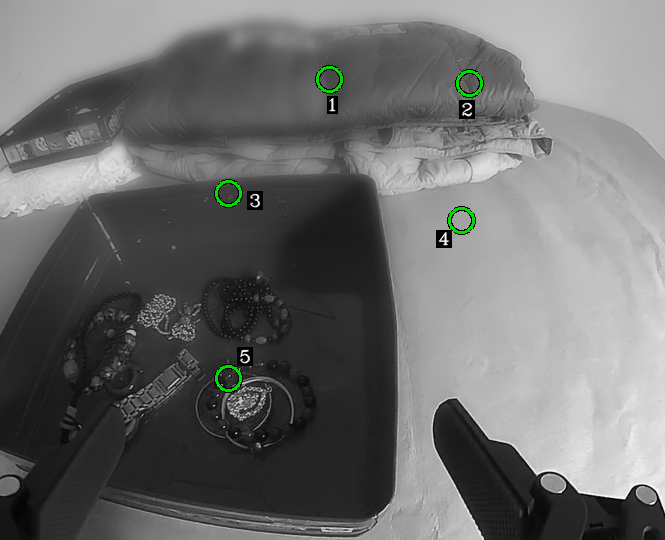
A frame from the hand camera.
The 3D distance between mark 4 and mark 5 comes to 248 millimetres.
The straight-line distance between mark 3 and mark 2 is 270 millimetres.
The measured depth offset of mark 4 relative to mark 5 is 115 millimetres.
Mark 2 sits 351 millimetres from the camera.
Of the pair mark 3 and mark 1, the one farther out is mark 1.
